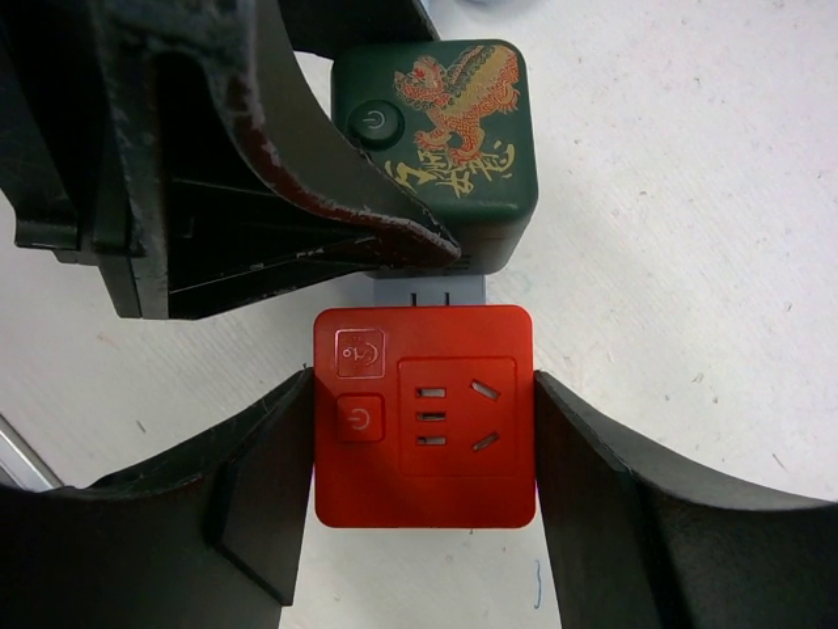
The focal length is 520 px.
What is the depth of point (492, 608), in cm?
25.4
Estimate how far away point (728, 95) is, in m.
0.276
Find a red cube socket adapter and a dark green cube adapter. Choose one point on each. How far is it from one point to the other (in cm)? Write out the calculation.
Red cube socket adapter: at (426, 439), depth ≈ 13.3 cm
Dark green cube adapter: at (437, 110), depth ≈ 13.7 cm
Difference in the image plane ≈ 8.7 cm
Depth difference = 13.7 - 13.3 = 0.4 cm
Total distance = sqrt(difference in the image plane^2 + depth difference^2) = sqrt(8.7^2 + 0.4^2) = 8.7 cm
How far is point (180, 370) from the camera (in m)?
0.242
